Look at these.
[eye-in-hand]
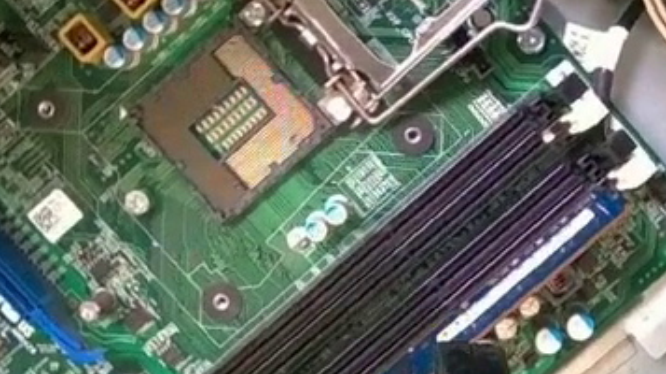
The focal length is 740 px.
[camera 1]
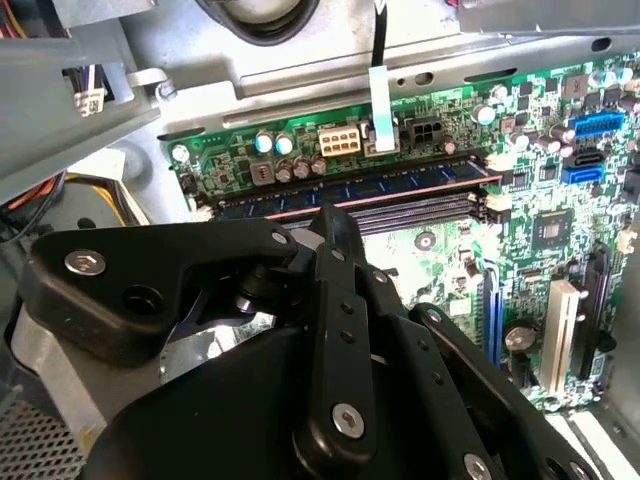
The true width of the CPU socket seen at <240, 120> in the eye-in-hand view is 3.9 centimetres.
